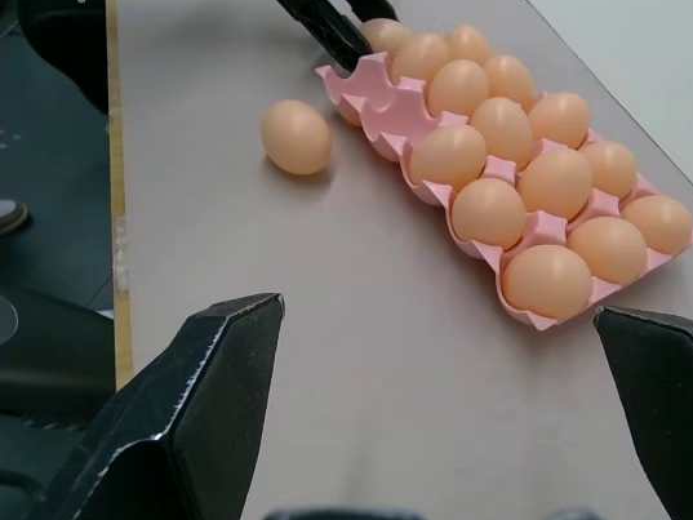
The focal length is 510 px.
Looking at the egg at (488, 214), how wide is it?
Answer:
3.8 centimetres.
